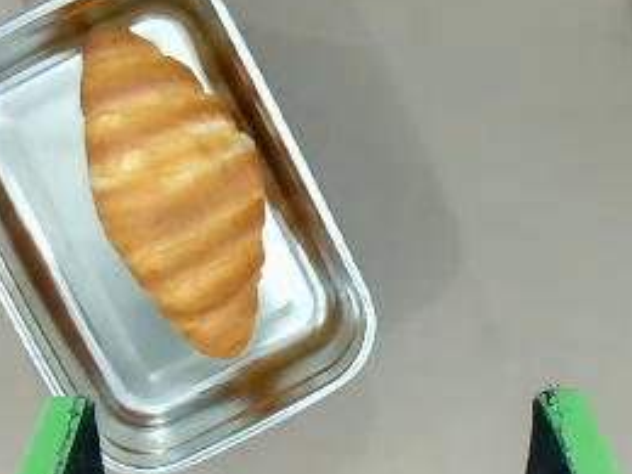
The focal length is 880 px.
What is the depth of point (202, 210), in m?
0.341
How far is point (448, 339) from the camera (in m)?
0.400
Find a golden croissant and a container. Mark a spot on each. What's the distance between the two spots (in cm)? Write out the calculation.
Golden croissant: pixel (176, 173), depth ≈ 33.8 cm
Container: pixel (3, 100), depth ≈ 37.0 cm
Offset across the image ≈ 8.7 cm
Depth offset = 37.0 - 33.8 = 3.2 cm
Straight-line distance = √(offset across the image² + depth offset²) = √(8.7² + 3.2²) = 9.3 cm
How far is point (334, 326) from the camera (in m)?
0.385
